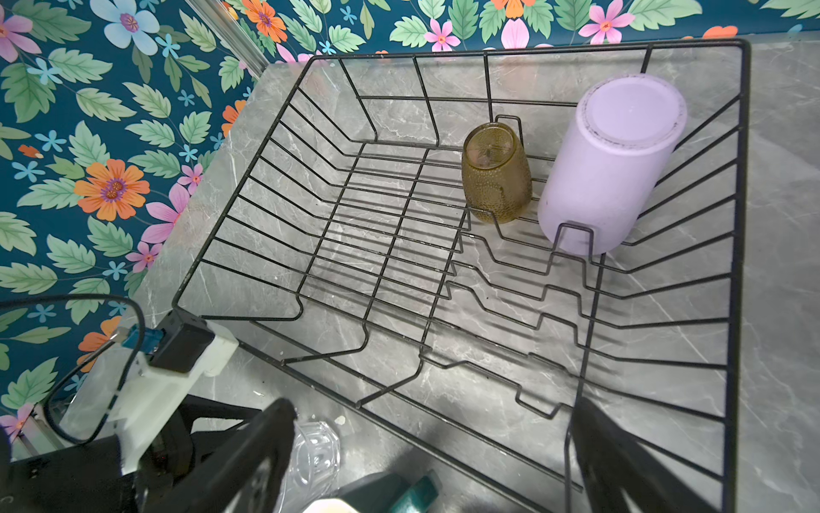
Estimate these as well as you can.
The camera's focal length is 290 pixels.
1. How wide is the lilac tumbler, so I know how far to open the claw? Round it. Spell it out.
Seven centimetres
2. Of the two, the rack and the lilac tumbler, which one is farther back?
The rack
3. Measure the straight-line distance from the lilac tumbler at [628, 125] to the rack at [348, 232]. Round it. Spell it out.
Thirty-four centimetres
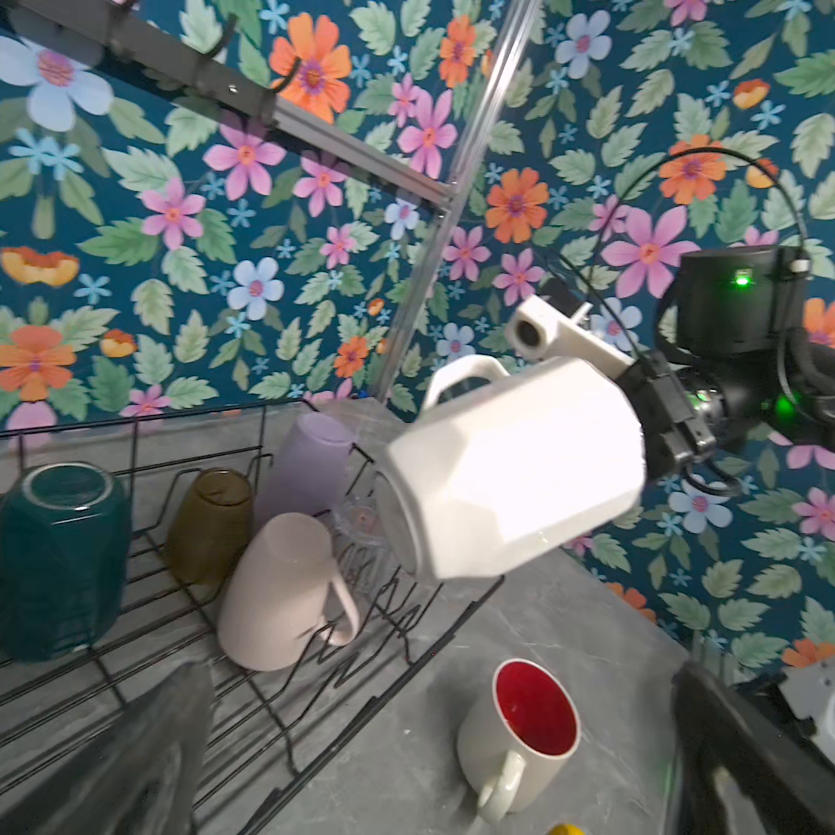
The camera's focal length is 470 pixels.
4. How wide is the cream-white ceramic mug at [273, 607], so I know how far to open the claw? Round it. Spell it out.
Ten centimetres
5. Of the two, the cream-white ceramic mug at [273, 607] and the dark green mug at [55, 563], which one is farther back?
The cream-white ceramic mug
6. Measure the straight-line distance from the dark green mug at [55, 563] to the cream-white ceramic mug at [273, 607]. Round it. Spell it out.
Fourteen centimetres
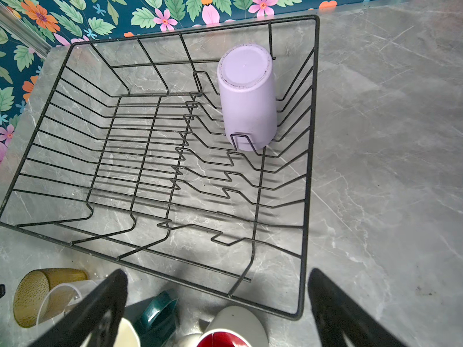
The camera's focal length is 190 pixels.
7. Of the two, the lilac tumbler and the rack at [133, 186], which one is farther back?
The rack
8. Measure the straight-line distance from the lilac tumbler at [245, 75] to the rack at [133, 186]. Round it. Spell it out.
Thirty centimetres
